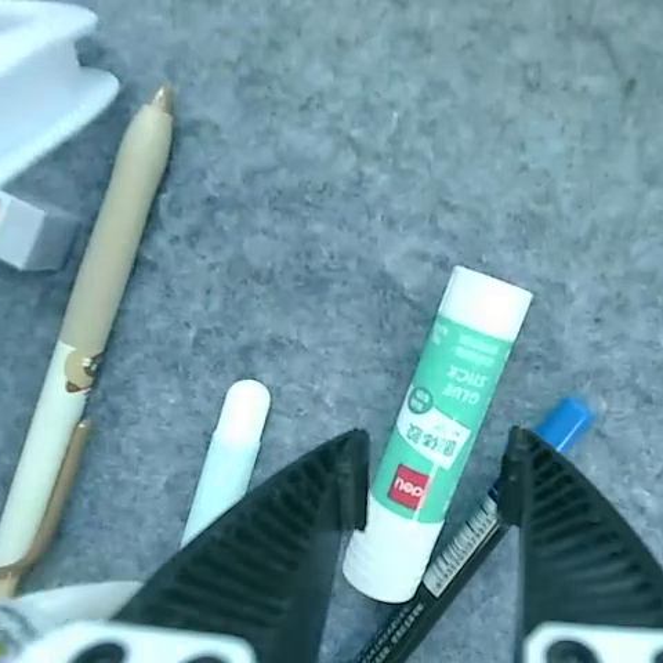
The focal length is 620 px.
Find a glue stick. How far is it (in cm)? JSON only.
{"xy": [446, 401], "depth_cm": 14.3}
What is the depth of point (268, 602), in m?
0.08
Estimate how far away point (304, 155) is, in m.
0.16
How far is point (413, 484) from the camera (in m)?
0.14
